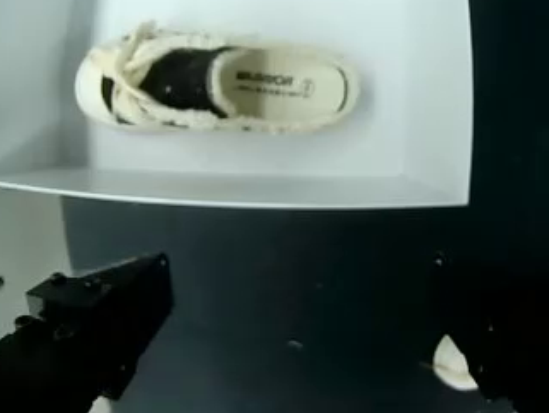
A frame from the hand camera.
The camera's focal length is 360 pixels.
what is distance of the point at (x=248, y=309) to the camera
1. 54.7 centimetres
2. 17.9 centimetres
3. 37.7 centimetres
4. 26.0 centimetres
3.

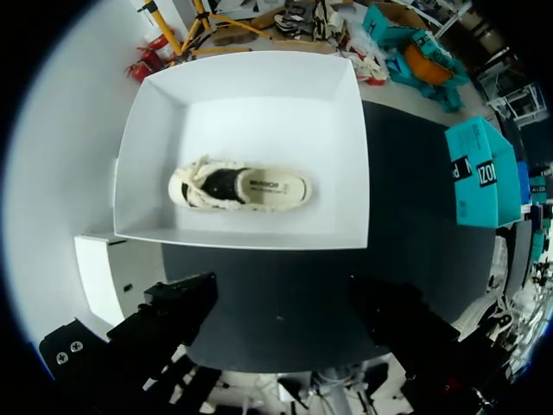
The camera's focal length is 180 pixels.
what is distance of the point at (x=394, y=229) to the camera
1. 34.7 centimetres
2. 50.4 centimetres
1.

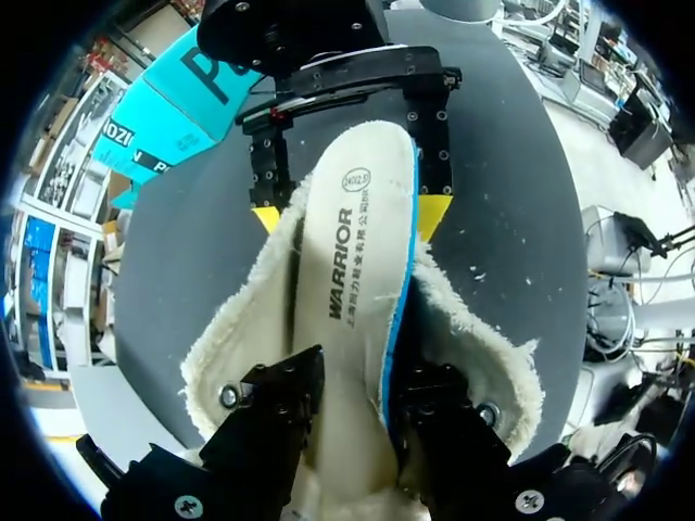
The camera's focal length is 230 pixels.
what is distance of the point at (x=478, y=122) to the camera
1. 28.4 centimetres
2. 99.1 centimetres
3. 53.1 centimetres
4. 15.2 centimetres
4.

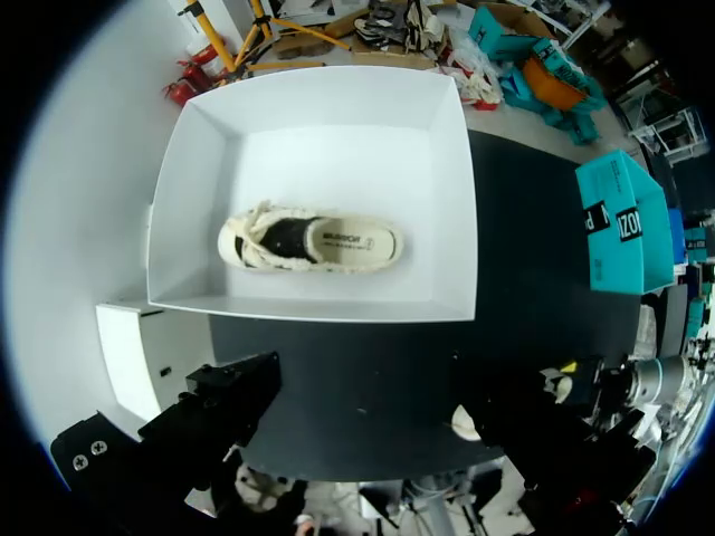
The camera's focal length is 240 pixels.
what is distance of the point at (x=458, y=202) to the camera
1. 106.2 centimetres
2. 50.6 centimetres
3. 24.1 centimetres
3.

